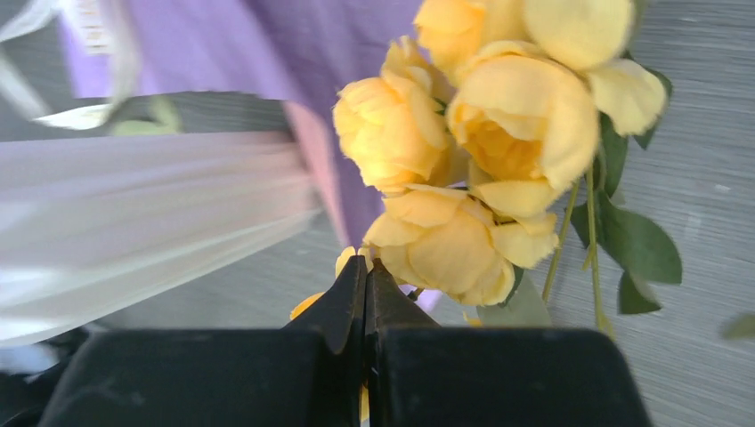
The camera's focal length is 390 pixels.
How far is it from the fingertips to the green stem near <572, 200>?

around 15.4 cm

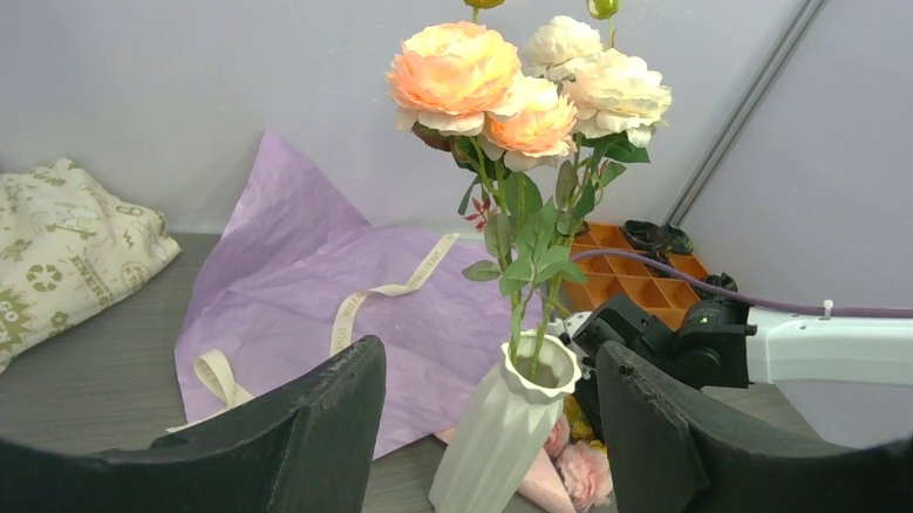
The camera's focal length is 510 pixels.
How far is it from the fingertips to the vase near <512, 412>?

around 28.1 cm

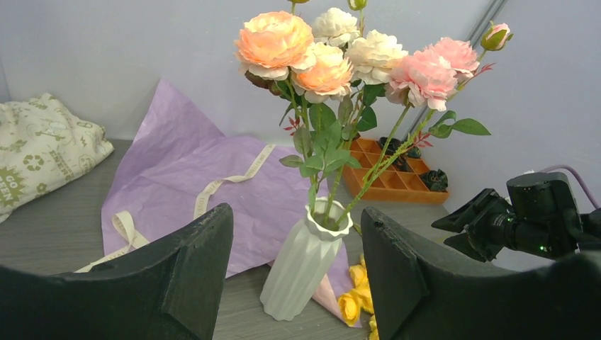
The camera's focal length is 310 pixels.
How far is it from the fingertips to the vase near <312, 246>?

around 28.4 cm

